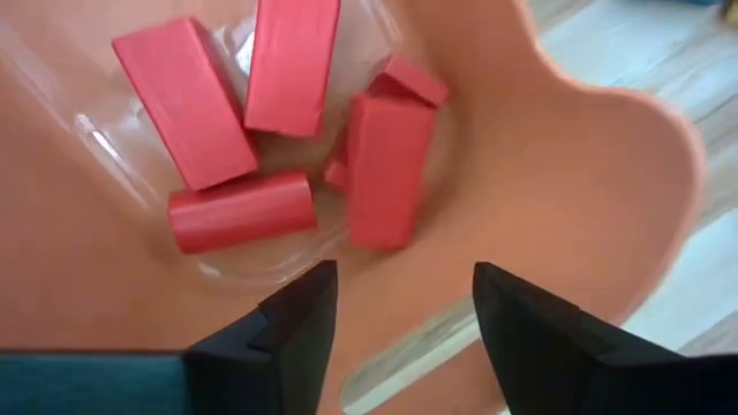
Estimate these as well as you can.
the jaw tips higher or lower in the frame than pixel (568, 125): lower
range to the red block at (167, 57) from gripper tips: 11 centimetres
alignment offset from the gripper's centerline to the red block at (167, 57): left 8 centimetres, then up 6 centimetres
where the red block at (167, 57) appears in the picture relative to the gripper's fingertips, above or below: above
